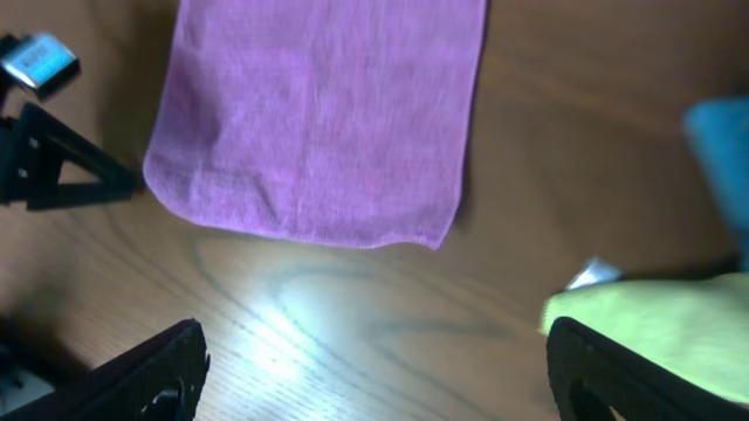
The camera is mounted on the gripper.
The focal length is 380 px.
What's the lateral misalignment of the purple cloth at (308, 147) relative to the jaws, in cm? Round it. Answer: About 6 cm left.
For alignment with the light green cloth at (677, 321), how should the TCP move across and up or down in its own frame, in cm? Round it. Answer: It's 20 cm right and 10 cm down.
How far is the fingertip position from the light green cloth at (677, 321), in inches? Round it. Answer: I'd put it at 10 in.
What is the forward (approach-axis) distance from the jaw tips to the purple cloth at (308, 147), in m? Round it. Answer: It's 0.26 m.
